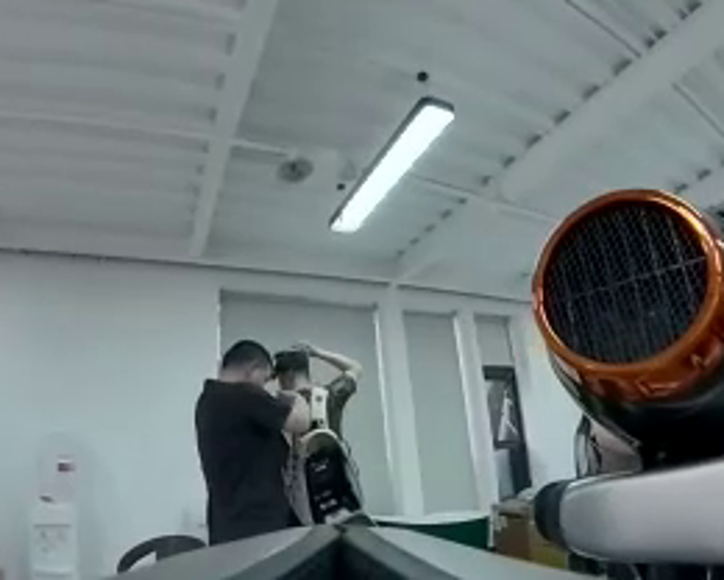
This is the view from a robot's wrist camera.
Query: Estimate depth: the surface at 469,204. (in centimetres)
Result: 324.5
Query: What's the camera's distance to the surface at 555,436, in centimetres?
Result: 447.3
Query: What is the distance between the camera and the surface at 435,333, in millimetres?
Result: 4471
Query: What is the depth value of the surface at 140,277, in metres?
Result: 3.198
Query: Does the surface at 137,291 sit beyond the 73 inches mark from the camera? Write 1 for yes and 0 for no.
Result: 1
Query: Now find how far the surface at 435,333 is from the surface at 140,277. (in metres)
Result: 2.958
